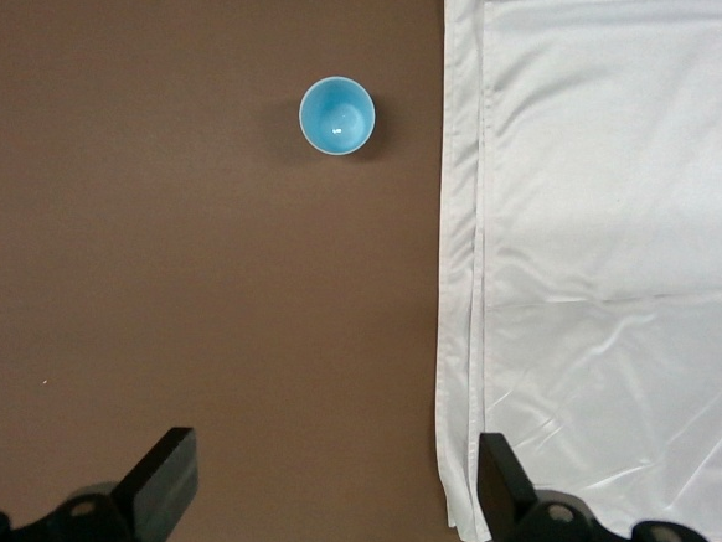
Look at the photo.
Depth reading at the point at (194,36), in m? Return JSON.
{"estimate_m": 0.555}
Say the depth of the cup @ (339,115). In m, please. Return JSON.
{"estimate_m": 0.559}
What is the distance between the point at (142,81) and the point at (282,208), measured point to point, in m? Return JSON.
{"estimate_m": 0.220}
